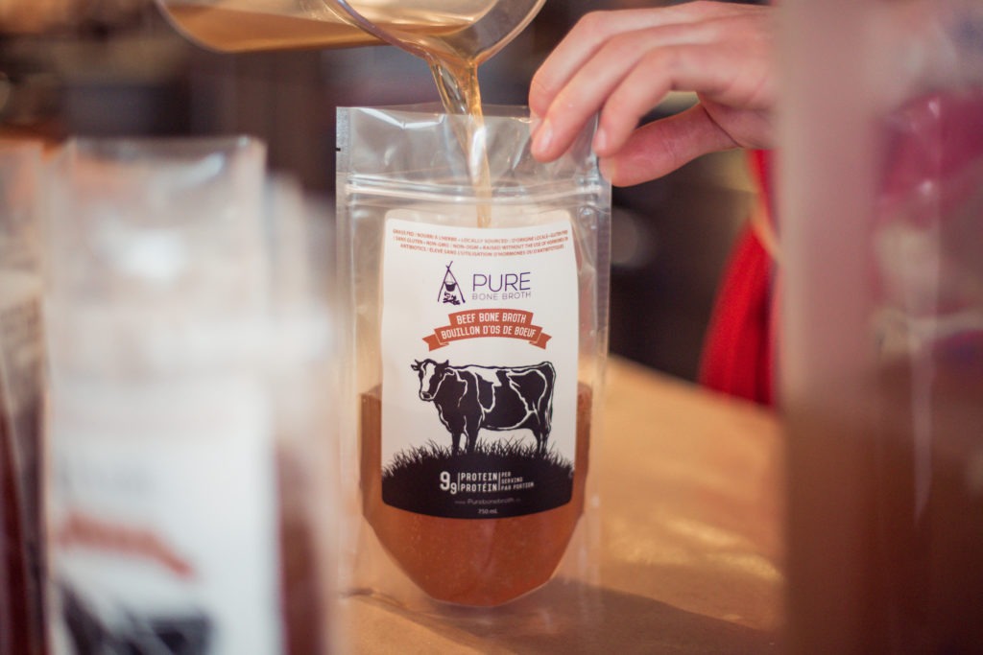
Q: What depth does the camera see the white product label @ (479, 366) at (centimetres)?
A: 73.3 cm.
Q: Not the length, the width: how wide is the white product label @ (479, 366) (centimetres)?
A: 9.9 cm.
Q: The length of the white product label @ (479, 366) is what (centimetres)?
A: 14.9 cm.
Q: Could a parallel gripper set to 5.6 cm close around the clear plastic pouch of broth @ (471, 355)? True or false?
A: False.
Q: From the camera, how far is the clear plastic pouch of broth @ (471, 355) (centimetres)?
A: 73.2 cm.
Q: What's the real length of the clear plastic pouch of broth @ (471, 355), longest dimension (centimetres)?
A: 25.2 cm.
